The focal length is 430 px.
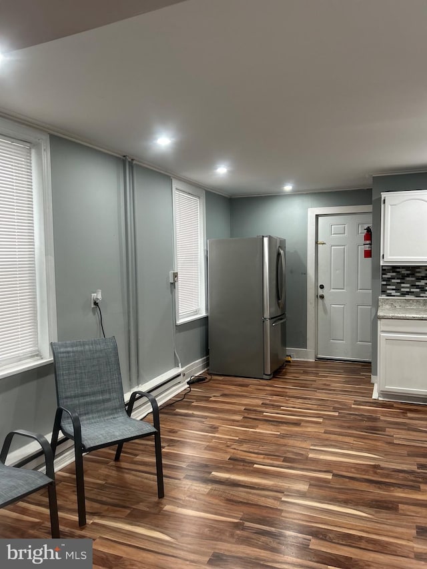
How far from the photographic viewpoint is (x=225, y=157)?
12.7 feet

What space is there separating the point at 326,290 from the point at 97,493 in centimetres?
408

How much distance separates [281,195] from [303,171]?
139 cm

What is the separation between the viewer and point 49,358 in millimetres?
2979

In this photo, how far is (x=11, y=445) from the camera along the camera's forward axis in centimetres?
267

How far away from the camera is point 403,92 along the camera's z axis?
2383 millimetres

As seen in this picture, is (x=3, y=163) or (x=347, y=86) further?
(x=3, y=163)

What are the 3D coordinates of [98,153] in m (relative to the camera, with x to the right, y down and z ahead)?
(-0.93, -1.06, 3.48)

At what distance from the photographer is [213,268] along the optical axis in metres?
5.23

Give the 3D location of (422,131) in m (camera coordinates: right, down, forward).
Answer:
(1.51, -1.11, 3.10)

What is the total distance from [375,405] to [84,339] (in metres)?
2.77

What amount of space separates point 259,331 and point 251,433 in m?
1.64

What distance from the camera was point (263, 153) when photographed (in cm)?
372

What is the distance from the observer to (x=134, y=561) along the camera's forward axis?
2.02m

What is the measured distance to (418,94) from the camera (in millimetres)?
2420

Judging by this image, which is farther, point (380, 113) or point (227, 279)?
point (227, 279)

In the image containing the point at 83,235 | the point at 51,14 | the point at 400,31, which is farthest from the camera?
the point at 83,235

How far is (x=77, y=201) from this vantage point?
324 cm

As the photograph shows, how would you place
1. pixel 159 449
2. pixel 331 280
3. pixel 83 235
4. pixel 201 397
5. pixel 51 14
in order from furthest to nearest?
1. pixel 331 280
2. pixel 201 397
3. pixel 83 235
4. pixel 159 449
5. pixel 51 14

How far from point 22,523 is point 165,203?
10.1 ft

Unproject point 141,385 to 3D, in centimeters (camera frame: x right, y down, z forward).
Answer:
(-67, 94, 402)

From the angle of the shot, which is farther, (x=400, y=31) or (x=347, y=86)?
(x=347, y=86)

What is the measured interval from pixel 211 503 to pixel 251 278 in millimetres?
2898
